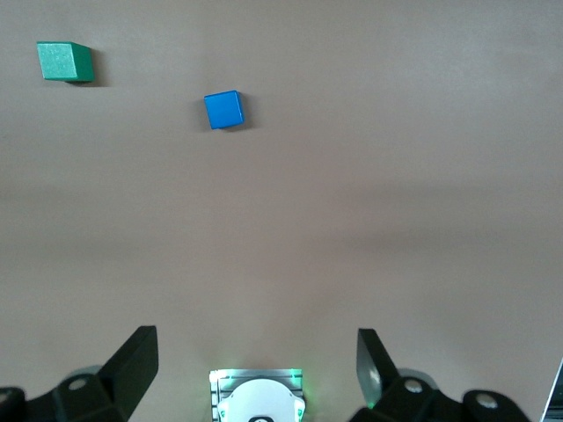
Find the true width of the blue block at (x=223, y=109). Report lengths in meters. 0.056 meters or so.
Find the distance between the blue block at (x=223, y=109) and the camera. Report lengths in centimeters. About 51.1 centimeters.
